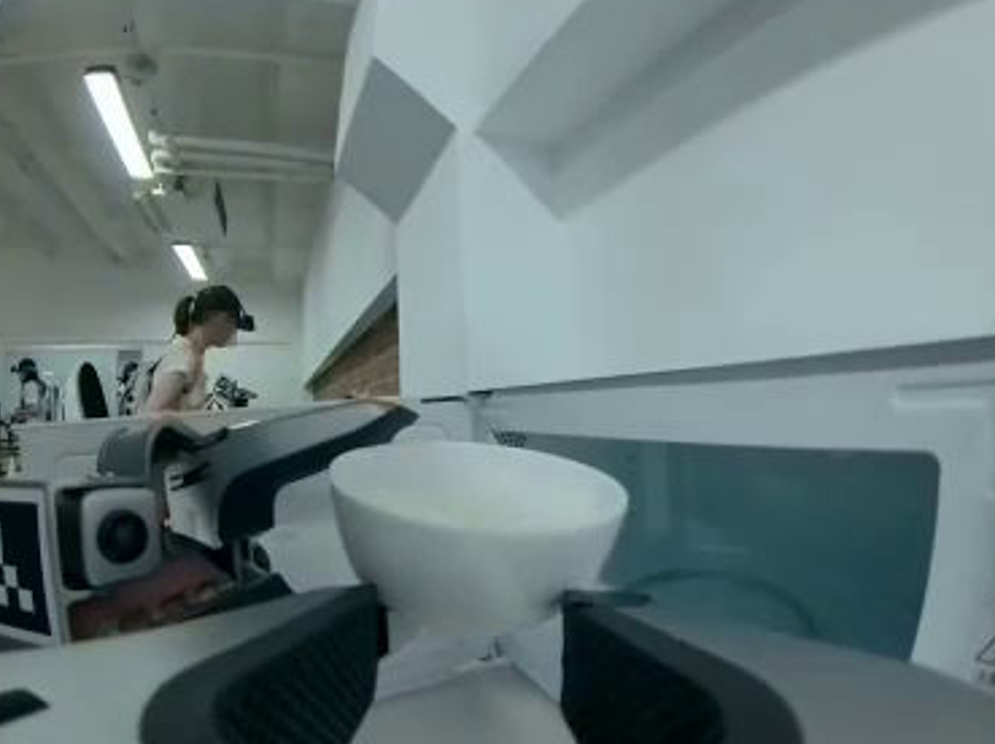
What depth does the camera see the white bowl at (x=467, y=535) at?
10 cm
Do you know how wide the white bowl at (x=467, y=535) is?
8 cm
